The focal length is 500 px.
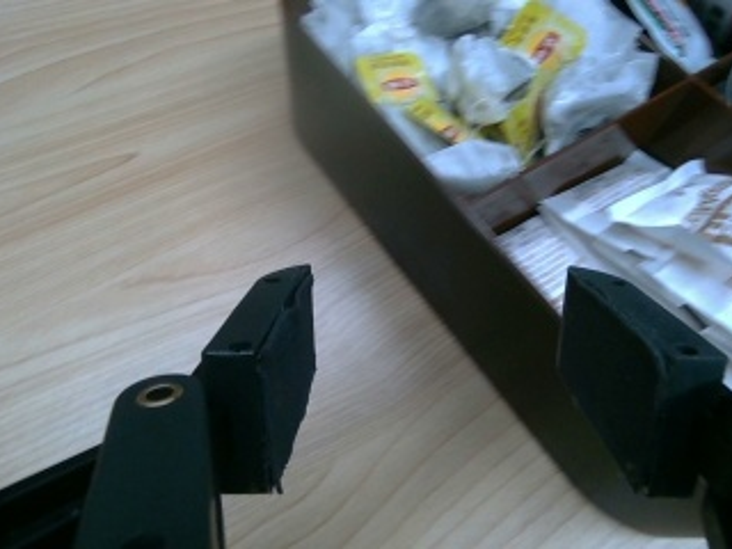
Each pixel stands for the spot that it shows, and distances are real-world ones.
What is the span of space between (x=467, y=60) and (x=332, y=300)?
101 mm

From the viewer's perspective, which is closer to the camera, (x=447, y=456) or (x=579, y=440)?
(x=579, y=440)

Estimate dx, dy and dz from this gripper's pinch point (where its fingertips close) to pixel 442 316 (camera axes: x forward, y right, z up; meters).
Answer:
(0.074, 0.014, -0.009)

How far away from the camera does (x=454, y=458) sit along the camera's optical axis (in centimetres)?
16.7

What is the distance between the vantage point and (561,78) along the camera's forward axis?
18.5 cm

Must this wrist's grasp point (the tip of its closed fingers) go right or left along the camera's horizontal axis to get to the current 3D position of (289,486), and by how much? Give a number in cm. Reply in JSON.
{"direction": "left", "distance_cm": 4.0}

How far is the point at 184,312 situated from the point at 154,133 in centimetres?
8.9

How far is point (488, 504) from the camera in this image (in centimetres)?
16.1

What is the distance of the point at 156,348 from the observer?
0.177 meters

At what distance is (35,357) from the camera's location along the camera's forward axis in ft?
0.567

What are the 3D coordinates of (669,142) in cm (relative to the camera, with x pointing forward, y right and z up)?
(20.8, 13.2, 5.7)

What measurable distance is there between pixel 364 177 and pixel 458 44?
2.31 inches

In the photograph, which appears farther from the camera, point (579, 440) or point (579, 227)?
point (579, 227)

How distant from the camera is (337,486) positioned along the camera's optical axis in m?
0.161

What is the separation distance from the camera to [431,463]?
0.545ft

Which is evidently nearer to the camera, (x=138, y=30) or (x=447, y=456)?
(x=447, y=456)

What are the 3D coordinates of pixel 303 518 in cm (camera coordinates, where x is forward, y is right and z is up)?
(15.6, -2.0, -7.6)

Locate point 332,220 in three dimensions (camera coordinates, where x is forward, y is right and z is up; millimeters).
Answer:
(208, -14, 22)

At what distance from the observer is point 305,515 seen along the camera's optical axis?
15.6 cm

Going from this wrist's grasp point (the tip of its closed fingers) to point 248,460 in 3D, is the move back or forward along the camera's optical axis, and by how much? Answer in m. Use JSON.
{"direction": "back", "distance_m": 0.039}

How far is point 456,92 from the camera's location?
0.598 feet

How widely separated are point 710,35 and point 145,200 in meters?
0.274

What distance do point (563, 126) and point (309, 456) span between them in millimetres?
149

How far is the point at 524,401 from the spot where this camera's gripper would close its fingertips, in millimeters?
74

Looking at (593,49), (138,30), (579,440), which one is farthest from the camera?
(138,30)

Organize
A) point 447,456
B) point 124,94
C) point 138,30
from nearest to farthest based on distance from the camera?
point 447,456, point 124,94, point 138,30

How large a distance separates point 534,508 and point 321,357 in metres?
0.088
